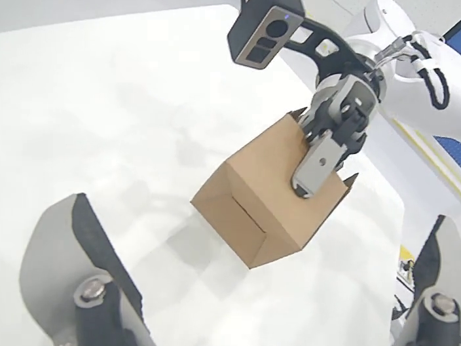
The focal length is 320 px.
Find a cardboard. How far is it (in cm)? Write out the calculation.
Position in the image: (249, 201)
Edge pixels: (241, 149), (314, 233)
Span in pixels = sqrt((314 - 241)^2 + (233 - 149)^2) = 111 px
Real span ≈ 8.3 cm
Distance from the camera = focal length * real span / span in pixels = 320 * 8.3 / 111 = 23.9 cm
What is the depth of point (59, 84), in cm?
31.4
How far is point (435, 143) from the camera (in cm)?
294.0
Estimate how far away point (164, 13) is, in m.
0.487
